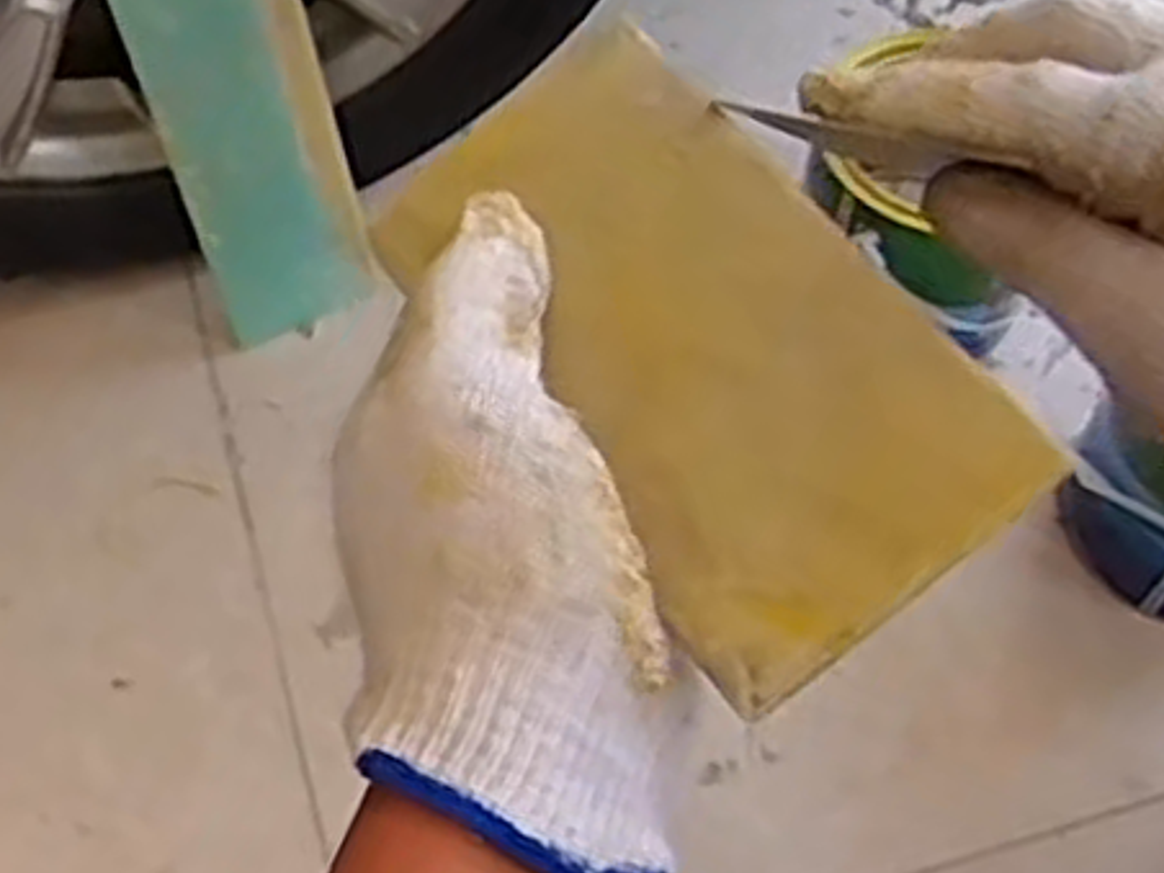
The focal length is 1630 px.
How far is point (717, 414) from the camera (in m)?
0.36
